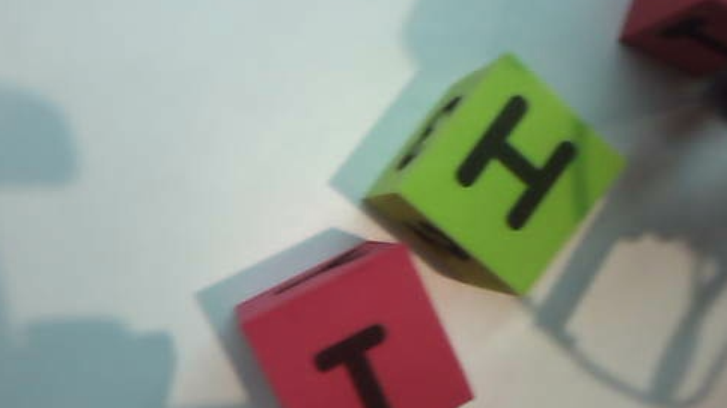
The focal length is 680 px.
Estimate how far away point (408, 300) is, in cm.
19.1
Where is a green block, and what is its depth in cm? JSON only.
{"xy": [497, 178], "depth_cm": 19.5}
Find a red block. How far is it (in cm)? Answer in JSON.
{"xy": [352, 351], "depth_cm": 18.8}
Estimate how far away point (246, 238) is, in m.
0.226
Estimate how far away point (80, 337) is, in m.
0.215
